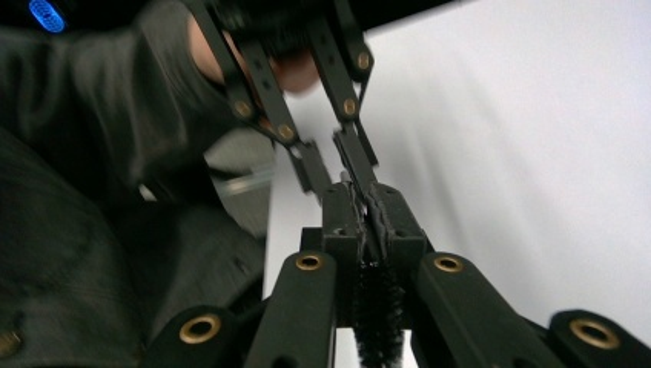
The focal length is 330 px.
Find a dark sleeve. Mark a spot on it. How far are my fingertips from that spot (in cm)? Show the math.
Where the fingertips would meet: pixel (351, 209), depth ~ 11.2 cm
Dark sleeve: pixel (111, 105), depth ~ 29.6 cm
Forward = object depth - fingertip depth = 29.6 - 11.2 = 18.4 cm
Right of the fingertips ~ -19.9 cm
Down from the fingertips ~ -8.0 cm
Total distance = sqrt(forward**2 + right**2 + down**2) = sqrt(18.4**2 + (-19.9)**2 + (-8.0)**2) = 28.3 cm
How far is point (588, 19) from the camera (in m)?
0.314
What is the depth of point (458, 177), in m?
0.253
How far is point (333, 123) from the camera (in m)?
0.347
